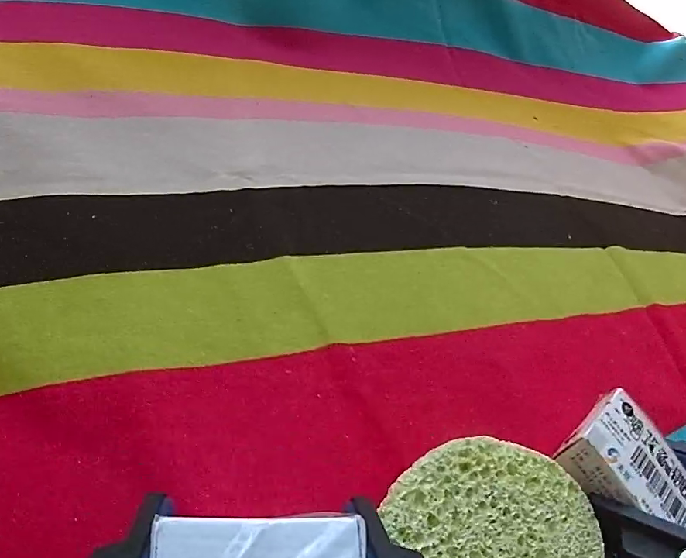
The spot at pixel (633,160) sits 38.1 cm from the camera.
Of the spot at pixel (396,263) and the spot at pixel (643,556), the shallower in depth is the spot at pixel (643,556).
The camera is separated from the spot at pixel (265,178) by 21.4 cm.
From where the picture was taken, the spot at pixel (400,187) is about 23.4 cm away.
